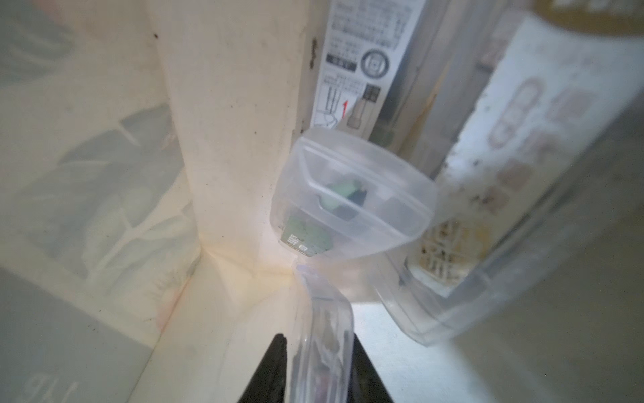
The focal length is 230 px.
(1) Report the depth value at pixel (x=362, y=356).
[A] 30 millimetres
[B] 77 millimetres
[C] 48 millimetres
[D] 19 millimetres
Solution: B
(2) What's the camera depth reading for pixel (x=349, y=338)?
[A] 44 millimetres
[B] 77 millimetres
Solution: B
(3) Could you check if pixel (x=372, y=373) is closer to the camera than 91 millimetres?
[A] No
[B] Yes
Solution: B
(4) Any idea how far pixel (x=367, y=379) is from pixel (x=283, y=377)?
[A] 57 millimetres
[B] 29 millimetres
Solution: B
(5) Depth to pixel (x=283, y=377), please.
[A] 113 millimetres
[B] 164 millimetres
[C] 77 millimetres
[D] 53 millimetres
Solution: C
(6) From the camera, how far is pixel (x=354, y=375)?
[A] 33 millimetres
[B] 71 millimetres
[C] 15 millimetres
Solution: B
